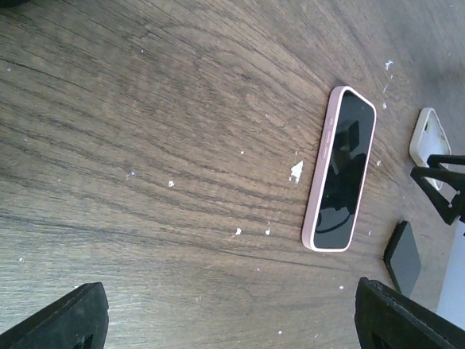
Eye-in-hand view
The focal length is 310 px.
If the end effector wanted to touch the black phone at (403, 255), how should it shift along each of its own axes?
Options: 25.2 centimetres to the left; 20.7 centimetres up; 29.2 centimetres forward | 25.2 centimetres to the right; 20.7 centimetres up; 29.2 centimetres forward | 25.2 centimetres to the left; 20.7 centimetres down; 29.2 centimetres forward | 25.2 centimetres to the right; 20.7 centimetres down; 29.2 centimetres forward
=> 25.2 centimetres to the right; 20.7 centimetres down; 29.2 centimetres forward
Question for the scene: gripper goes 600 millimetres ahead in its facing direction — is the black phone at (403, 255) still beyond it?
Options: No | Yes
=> No
